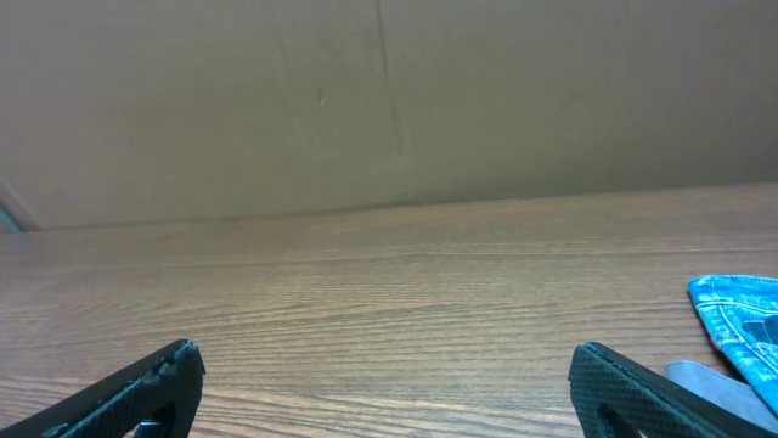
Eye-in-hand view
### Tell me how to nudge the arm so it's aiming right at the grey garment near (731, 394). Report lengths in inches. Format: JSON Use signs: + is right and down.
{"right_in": 8.2, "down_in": 4.9}

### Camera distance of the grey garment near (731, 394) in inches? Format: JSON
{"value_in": 9.3}

